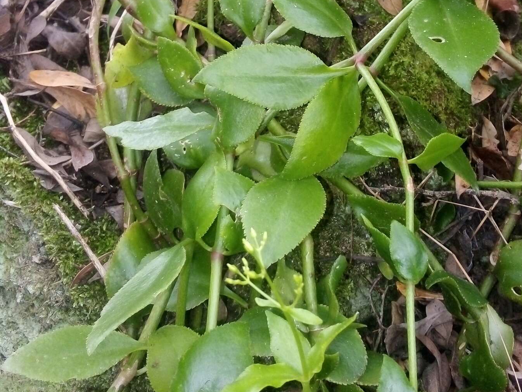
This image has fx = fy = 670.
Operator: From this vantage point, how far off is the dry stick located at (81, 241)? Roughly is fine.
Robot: 36 cm.
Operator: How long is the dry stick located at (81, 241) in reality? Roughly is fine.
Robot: 5 cm.
